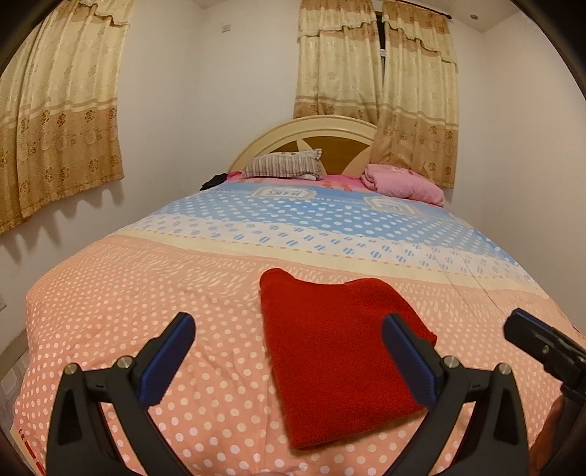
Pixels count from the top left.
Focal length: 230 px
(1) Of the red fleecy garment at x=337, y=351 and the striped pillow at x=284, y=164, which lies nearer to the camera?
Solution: The red fleecy garment
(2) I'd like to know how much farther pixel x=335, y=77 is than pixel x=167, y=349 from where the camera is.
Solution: 1.40 meters
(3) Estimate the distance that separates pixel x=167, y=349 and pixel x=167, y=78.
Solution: 2.32 meters
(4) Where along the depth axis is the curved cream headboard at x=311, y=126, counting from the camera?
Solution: 1.70 meters
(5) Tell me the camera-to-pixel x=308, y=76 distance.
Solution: 1.51 meters
